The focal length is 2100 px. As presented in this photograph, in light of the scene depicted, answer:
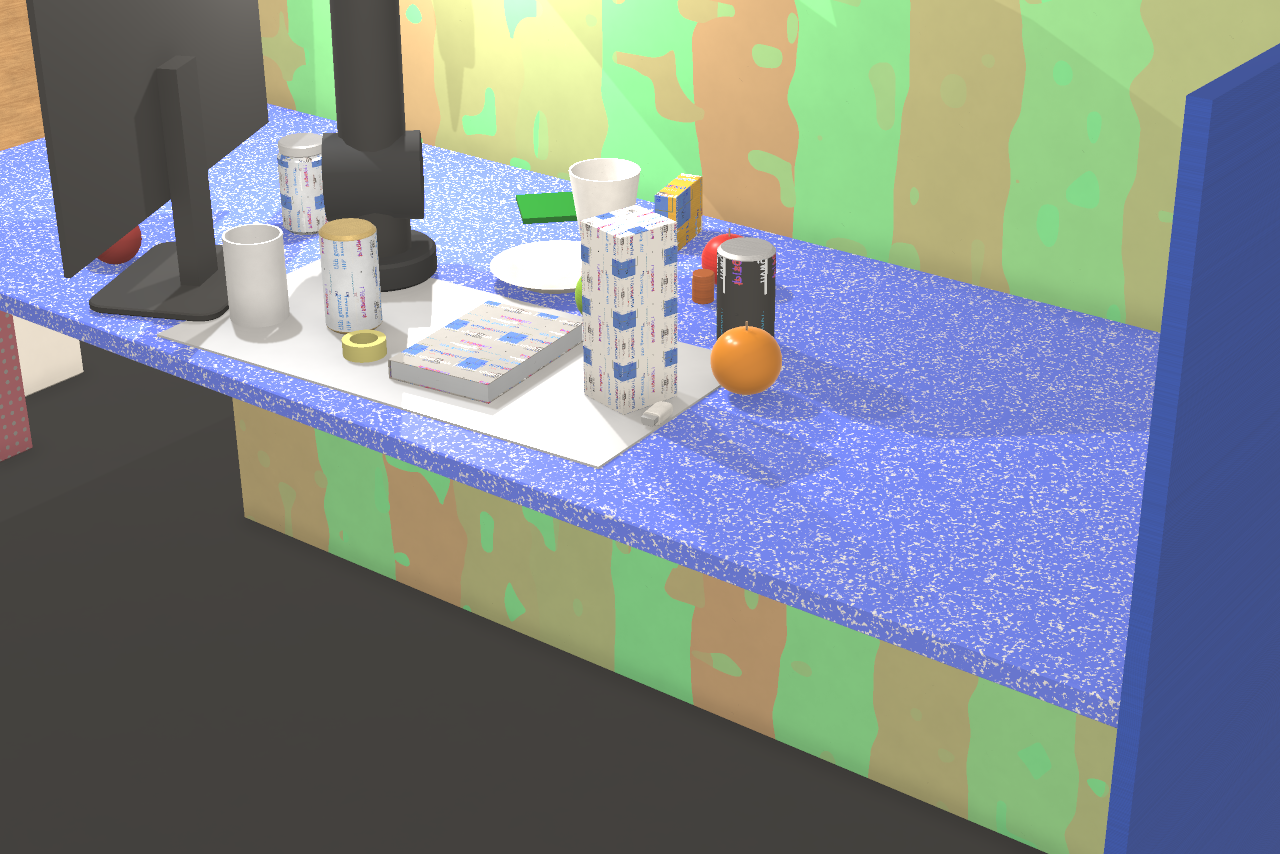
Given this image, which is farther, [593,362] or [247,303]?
[247,303]

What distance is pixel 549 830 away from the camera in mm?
2864

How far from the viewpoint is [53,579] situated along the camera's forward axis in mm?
3489

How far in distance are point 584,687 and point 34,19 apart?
1417 millimetres

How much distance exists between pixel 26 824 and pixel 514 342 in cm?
109.3

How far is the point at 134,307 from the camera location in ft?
8.15

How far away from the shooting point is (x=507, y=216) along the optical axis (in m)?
2.79

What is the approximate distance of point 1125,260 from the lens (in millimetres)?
2418

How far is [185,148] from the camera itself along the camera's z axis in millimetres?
2469

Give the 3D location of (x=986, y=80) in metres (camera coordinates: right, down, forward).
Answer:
(0.404, -0.404, 2.447)

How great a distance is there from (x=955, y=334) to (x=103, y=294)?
1016 mm

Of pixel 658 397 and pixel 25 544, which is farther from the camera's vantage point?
pixel 25 544

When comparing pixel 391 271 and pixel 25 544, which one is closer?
pixel 391 271

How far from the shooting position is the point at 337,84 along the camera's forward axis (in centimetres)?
250.1

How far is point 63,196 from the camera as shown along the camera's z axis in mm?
2246

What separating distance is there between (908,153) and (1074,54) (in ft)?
0.86

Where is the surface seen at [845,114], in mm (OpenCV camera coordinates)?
(254, -386, 2588)
